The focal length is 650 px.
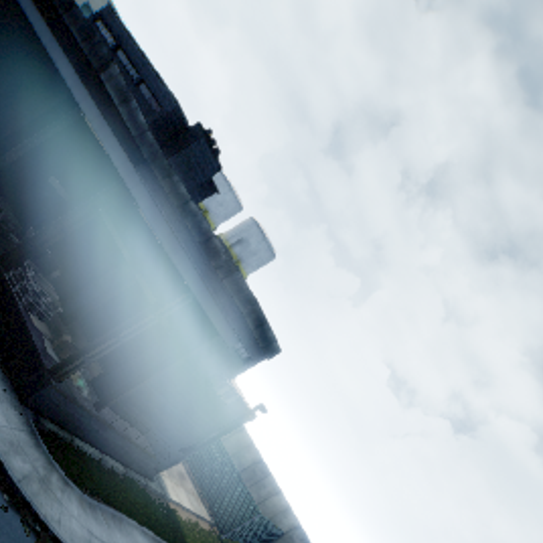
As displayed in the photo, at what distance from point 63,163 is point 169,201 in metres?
3.84

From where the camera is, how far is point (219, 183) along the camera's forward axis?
195ft

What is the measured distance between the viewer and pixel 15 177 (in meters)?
23.1

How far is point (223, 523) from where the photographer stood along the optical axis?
3164cm

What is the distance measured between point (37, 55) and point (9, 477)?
50.2 feet

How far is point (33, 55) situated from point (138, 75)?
4.66m

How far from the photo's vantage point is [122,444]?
21397mm

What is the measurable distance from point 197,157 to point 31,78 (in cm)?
667

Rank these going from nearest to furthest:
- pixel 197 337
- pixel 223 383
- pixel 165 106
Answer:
1. pixel 197 337
2. pixel 223 383
3. pixel 165 106

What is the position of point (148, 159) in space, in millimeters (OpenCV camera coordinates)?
(-4655, -3975, 25476)

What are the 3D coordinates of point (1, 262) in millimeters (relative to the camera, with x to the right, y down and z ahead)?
(-8215, -192, 19757)

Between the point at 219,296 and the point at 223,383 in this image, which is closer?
the point at 219,296

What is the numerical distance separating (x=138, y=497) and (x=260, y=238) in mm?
35670

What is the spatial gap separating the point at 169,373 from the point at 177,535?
6971 mm

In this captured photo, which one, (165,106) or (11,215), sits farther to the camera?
(165,106)

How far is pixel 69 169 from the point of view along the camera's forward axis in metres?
24.0

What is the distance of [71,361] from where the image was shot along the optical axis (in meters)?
17.6

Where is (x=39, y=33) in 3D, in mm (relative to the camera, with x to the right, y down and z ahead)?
(-7216, -7064, 21692)

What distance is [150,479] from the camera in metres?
24.6

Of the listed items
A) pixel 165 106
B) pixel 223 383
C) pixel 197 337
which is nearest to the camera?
pixel 197 337

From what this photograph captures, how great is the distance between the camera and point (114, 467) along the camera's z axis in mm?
21530

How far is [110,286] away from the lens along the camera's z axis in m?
23.0

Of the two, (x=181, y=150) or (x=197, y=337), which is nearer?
(x=197, y=337)
